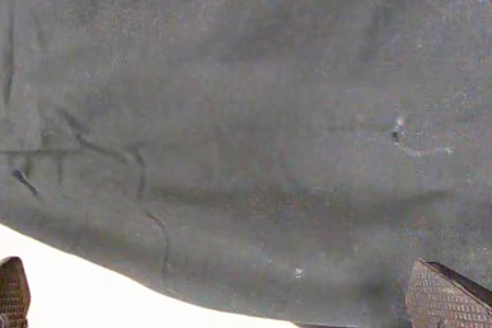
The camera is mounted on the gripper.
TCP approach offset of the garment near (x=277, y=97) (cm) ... 11
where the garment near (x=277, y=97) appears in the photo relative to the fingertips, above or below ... above
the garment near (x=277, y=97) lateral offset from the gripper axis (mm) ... right 23
